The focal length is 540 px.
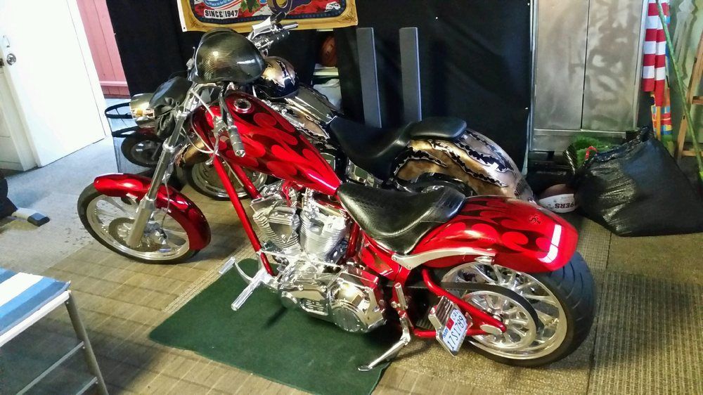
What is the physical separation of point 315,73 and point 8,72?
2193 millimetres

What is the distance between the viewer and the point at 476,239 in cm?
149

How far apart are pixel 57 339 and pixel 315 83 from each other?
189 centimetres

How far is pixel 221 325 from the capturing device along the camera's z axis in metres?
2.10

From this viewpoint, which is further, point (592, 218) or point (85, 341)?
point (592, 218)

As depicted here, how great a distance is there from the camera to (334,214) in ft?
5.96

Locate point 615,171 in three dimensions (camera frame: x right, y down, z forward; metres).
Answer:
(1.16, -0.12, 2.39)

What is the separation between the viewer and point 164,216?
2443 mm

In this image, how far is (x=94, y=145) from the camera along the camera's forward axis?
4336 millimetres

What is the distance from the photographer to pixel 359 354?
188 cm

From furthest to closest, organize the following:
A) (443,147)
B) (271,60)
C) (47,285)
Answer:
(271,60) → (443,147) → (47,285)

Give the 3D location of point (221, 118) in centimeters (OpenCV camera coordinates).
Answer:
(-41, -25, 169)

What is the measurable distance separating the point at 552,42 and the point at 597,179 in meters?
0.75

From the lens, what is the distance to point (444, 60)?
2734 millimetres

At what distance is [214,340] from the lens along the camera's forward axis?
2.02m

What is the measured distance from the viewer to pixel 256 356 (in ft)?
6.31

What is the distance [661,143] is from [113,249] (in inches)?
102

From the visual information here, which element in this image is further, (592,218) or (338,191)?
(592,218)

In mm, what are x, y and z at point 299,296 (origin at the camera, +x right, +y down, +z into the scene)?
(-183, 349, 1920)

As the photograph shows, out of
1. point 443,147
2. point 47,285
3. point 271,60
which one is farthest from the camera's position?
point 271,60

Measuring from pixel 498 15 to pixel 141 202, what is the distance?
1.78 m

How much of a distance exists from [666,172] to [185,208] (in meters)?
2.09
